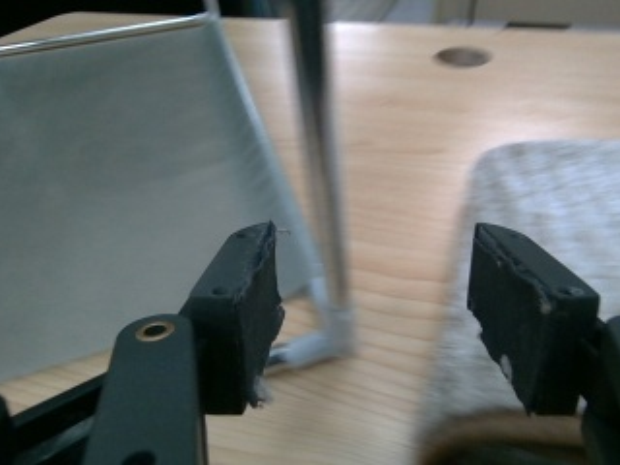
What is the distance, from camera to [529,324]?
2.78 inches

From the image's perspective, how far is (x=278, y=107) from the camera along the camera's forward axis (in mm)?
333

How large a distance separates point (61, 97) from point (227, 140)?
0.189 meters

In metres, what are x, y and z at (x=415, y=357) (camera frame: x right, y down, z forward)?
(0.042, 0.049, 0.163)

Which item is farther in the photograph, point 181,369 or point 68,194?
point 68,194

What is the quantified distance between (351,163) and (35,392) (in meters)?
0.196

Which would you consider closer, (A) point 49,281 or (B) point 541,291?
(B) point 541,291

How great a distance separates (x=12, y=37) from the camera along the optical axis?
0.535m

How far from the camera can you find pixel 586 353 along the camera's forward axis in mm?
65

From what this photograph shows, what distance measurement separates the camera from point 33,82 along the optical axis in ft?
1.381

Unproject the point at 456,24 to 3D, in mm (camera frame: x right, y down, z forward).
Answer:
(497, -706, 1387)

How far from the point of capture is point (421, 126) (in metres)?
0.291

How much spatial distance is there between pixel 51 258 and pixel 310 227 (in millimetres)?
138

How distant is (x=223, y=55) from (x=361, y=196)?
27.3 centimetres

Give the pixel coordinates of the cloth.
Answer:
(609, 223)

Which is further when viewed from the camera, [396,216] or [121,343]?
[396,216]

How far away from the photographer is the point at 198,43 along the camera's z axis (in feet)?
1.517

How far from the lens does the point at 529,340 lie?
0.071 m
